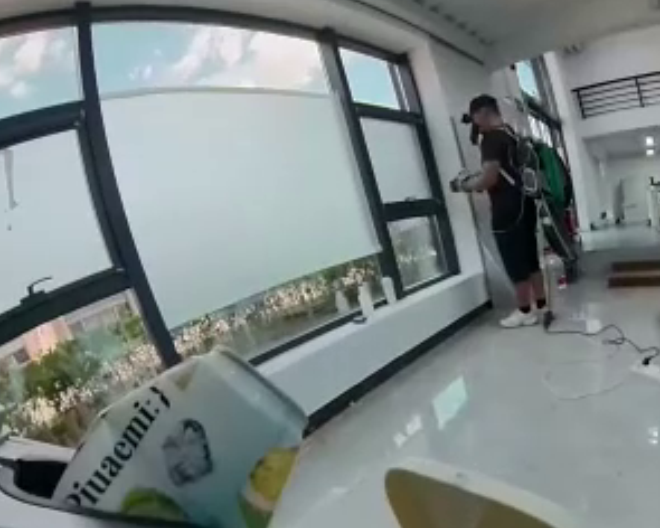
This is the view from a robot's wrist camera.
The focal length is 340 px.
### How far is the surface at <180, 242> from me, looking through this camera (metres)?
about 1.784m

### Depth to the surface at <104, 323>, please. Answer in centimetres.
about 148.7cm

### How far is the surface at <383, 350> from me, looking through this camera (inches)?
about 80.7in

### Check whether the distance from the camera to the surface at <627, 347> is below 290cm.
yes

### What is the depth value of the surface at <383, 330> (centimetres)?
about 208.2cm

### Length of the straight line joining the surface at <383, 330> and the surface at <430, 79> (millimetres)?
about 2392mm

